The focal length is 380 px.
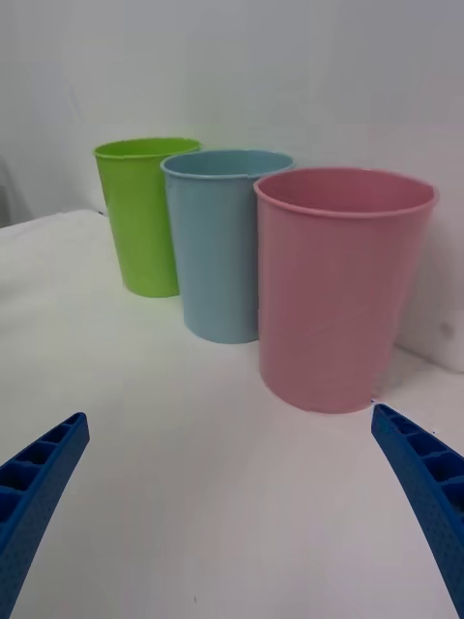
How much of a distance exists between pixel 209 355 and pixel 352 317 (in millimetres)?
214

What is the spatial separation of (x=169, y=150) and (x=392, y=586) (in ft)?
2.08

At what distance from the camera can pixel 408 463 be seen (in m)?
0.11

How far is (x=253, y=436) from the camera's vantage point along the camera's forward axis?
385 millimetres

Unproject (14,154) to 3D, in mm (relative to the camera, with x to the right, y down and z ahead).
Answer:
(-745, -553, 1314)

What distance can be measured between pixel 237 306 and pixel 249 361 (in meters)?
0.07

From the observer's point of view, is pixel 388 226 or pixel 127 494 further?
pixel 127 494

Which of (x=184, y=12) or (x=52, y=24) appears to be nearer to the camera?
(x=184, y=12)

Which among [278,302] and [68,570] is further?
[278,302]

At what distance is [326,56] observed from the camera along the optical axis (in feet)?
1.37

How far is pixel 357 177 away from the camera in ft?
1.33

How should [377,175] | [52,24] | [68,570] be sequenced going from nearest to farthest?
1. [68,570]
2. [377,175]
3. [52,24]

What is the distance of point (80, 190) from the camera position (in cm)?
104.0

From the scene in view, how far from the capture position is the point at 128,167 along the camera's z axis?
0.51 metres

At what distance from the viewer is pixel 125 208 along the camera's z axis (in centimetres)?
54.7

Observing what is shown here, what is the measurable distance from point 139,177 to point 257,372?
0.30m

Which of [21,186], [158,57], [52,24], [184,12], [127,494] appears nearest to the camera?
[127,494]

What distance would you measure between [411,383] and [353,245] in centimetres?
22.9

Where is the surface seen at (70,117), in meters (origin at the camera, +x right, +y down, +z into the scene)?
(-0.384, -0.474, 0.914)

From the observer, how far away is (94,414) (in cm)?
41.6

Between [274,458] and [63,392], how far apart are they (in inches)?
10.07

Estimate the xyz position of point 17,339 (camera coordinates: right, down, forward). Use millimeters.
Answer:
(-298, 39, 536)

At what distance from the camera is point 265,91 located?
492mm
